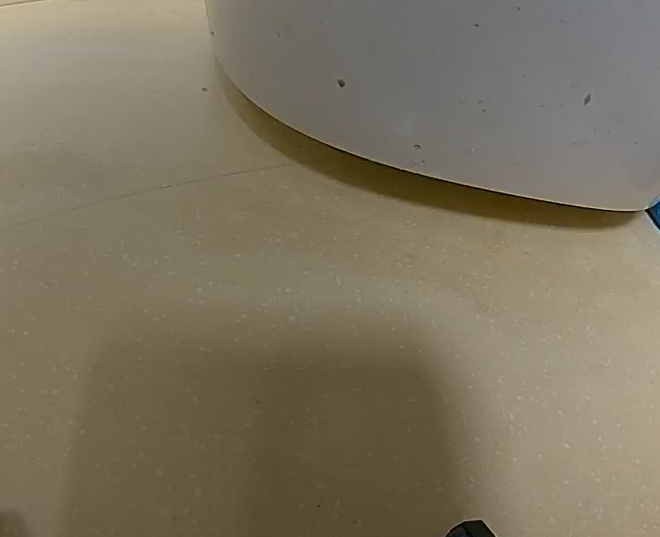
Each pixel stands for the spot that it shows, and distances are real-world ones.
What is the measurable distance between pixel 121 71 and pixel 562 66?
0.22 meters

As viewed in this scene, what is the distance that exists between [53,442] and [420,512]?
0.09 m

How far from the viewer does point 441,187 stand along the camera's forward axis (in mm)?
221

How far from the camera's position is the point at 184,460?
0.379 feet

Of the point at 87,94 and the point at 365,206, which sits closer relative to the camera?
the point at 365,206

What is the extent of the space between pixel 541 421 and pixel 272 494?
0.270 feet

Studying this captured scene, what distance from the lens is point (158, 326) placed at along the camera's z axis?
0.469 ft

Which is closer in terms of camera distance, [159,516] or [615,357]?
[159,516]

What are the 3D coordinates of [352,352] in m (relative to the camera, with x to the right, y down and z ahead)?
(0.006, 0.023, 0.149)

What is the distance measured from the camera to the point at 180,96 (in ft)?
0.81

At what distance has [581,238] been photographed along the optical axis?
22.0 centimetres

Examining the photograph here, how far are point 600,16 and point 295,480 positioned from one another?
0.479ft

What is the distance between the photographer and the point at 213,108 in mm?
241

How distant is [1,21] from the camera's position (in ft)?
1.08

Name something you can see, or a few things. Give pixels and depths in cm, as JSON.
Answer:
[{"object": "beige countertop", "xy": [221, 303], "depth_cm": 15.3}]

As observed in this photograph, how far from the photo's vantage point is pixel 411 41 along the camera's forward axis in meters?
0.14

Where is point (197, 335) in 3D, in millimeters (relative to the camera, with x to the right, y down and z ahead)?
(-36, 18, 143)

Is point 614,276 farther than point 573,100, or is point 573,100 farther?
point 614,276
